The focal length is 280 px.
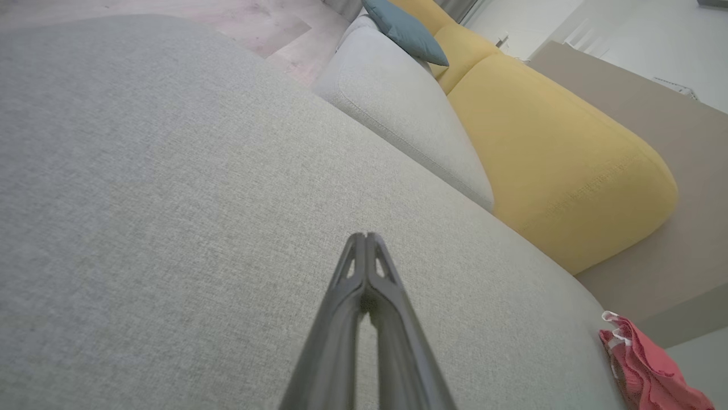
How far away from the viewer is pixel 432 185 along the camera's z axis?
1.411ft

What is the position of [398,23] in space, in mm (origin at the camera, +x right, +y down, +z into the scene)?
(188, -1043, 1471)

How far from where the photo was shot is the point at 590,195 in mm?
645

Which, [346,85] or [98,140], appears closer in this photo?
[98,140]

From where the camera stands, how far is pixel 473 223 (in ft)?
1.378

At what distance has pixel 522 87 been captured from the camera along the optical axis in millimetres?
1024

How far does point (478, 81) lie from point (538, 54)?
1.965 feet

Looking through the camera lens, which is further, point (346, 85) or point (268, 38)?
point (268, 38)

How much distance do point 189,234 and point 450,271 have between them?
24.3 centimetres

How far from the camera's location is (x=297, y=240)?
20.9 cm

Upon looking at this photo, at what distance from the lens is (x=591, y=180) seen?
2.103 feet

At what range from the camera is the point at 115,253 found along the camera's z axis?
141mm

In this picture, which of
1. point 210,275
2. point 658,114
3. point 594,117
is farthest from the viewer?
point 658,114

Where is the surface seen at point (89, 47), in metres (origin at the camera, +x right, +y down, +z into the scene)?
(-0.230, -0.142, 0.218)

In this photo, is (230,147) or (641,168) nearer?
(230,147)

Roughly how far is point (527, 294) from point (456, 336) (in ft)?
0.611

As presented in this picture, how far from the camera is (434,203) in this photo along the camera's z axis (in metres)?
0.383

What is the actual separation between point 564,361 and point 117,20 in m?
0.623

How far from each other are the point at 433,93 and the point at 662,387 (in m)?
1.037

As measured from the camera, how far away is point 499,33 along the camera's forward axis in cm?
211.0

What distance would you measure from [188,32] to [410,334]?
42.2 centimetres

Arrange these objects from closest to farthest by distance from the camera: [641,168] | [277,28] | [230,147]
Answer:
[230,147] → [641,168] → [277,28]

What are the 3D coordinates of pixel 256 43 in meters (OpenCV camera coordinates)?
(-0.509, -0.827, 1.297)
